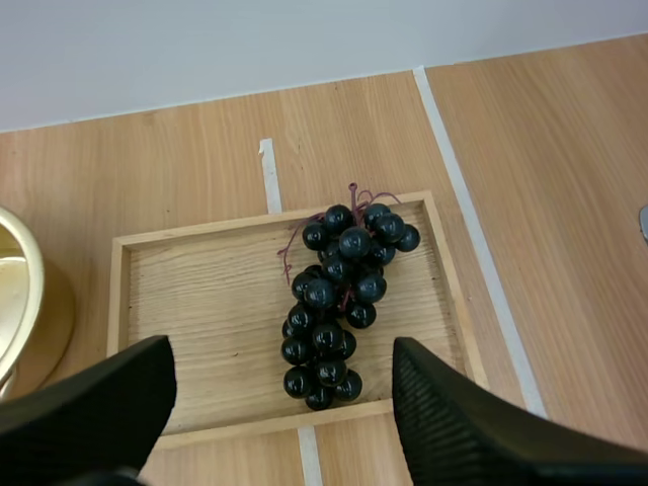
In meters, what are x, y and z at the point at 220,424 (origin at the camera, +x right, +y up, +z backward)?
(-0.075, -0.125, -0.275)

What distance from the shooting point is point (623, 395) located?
28.1cm

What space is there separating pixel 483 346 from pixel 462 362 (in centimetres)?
2.6

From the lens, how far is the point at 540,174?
0.350 metres

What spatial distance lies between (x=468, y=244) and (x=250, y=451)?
0.231m

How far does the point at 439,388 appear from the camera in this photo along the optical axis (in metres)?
0.081

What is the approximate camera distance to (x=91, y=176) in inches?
14.35

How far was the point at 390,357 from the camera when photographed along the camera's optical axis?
28.8cm

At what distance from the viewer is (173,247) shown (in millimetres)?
325

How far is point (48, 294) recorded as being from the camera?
0.917 ft

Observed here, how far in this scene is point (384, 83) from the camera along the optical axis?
0.394m

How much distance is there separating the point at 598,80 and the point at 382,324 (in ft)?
1.088

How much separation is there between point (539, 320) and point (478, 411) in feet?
0.888

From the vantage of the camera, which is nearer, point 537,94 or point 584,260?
point 584,260

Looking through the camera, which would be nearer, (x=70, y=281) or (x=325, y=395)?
(x=325, y=395)

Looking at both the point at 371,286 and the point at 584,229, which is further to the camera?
the point at 584,229

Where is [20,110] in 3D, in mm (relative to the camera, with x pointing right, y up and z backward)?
(-288, 127, -367)
